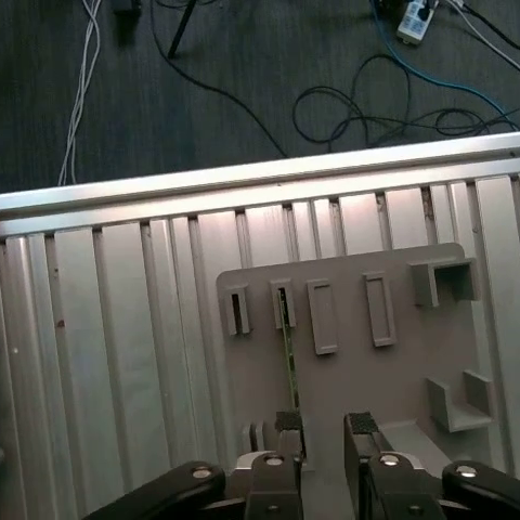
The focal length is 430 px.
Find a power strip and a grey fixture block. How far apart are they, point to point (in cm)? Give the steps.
Power strip: at (410, 35), depth ≈ 121.2 cm
Grey fixture block: at (457, 275), depth ≈ 34.2 cm
Offset in the image plane ≈ 69.4 cm
Depth offset = 121.2 - 34.2 = 87.0 cm
Total distance = √(offset in the image plane² + depth offset²) = √(69.4² + 87.0²) = 111.3 cm
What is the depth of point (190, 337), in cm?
35.6
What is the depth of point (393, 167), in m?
0.373
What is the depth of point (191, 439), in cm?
35.2
